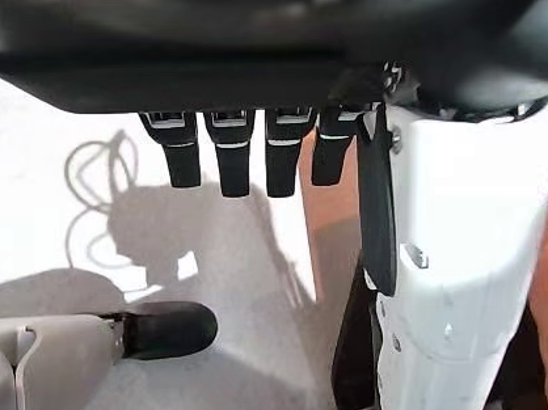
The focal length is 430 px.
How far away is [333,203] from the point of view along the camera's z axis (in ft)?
1.82

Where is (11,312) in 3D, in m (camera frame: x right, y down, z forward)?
(-0.268, 0.110, 0.420)

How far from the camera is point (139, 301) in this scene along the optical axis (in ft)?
1.51

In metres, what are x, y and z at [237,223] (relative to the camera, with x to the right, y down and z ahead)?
(-0.043, 0.022, 0.512)

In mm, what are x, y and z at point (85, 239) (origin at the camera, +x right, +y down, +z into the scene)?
(-205, 37, 455)

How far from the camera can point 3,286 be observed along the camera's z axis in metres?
0.42

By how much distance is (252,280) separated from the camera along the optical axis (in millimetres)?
503

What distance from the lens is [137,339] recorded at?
16.15 inches

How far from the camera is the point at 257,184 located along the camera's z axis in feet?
1.74

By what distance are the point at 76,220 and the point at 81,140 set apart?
0.09m

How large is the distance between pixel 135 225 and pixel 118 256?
38 millimetres

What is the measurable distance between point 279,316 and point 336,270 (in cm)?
9.4

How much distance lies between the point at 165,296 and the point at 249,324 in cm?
10.3

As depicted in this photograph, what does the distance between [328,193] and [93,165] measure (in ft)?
0.94

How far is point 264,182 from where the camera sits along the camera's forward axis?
1.742 feet

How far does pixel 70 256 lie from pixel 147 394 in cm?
17.1

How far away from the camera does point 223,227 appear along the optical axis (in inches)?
19.89

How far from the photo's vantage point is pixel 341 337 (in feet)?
1.50
